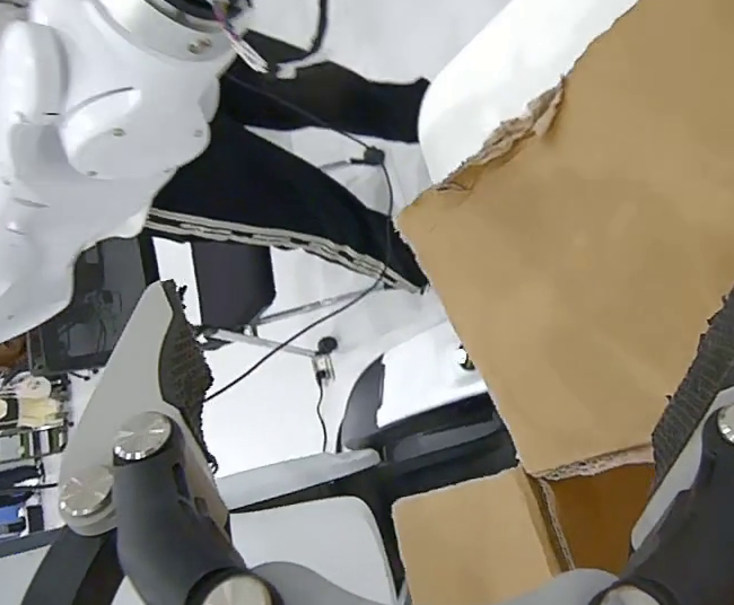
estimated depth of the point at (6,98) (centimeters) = 29.7
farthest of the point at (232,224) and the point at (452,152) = point at (232,224)
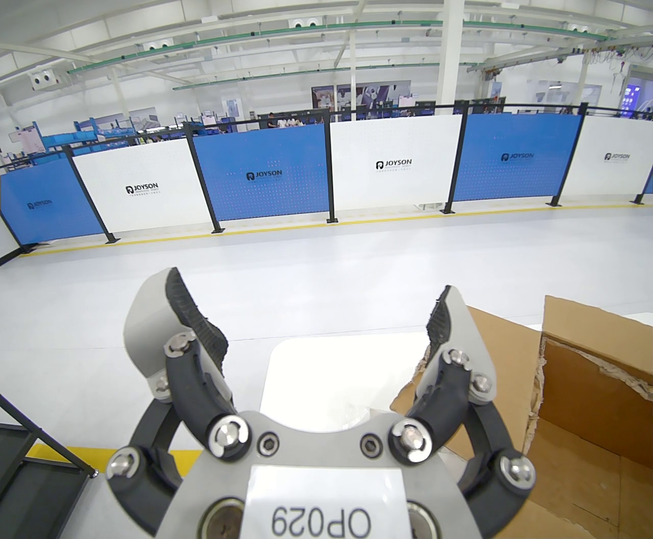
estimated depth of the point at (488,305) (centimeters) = 152.9
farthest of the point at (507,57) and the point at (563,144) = point at (507,57)
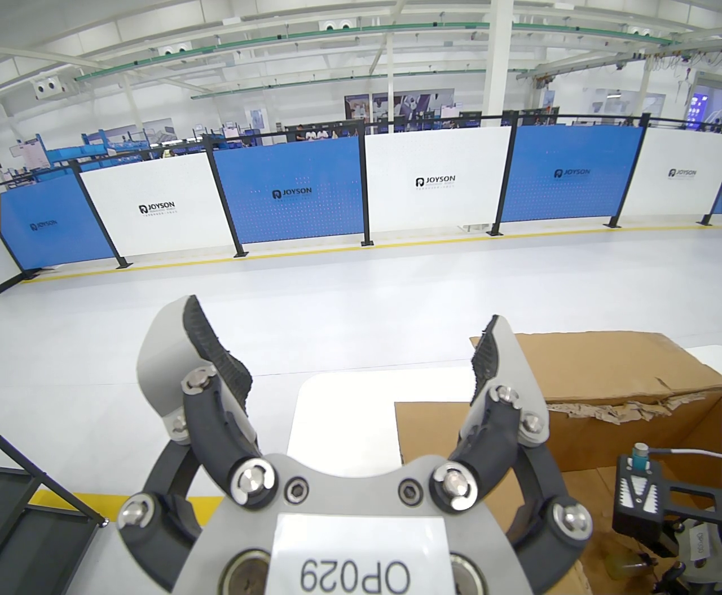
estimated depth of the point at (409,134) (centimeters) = 245.4
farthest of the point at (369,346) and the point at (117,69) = point at (117,69)
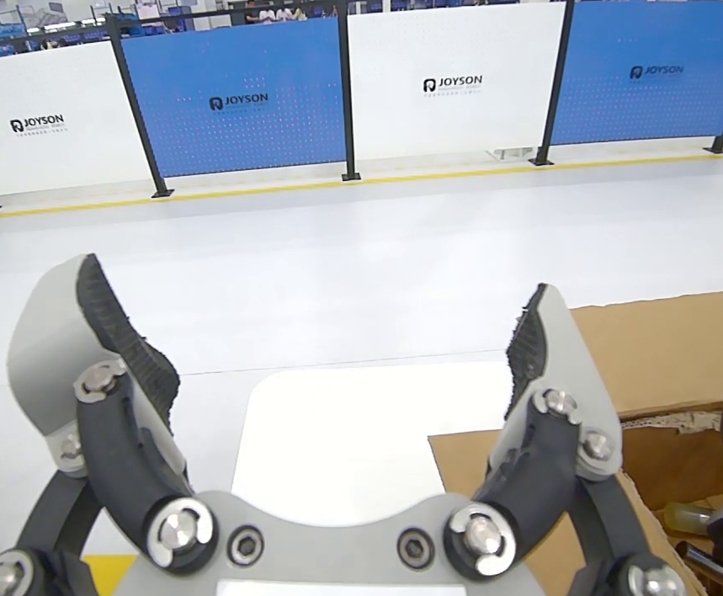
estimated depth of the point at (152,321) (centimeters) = 166.0
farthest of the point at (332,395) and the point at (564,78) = point at (564,78)
